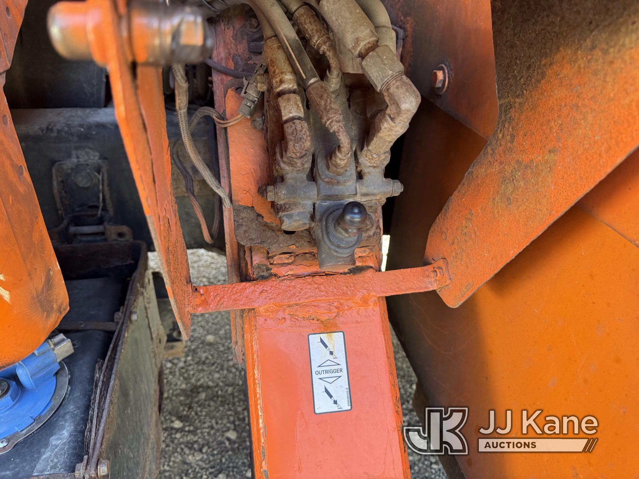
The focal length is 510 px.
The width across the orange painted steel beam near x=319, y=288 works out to 1.4 inches.
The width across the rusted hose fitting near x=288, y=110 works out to 1.2 inches.
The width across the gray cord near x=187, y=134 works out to 0.5 inches.
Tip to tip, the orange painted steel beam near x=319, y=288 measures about 15.1 inches.
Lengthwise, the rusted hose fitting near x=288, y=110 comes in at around 7.0 inches.
